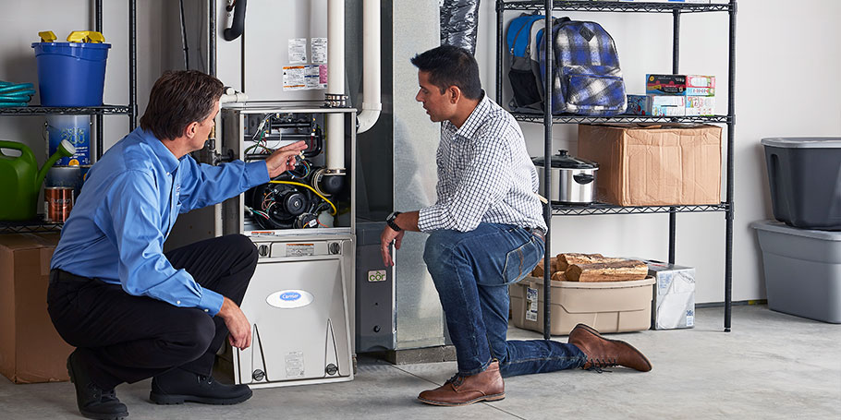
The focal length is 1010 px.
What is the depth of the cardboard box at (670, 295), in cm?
496.5
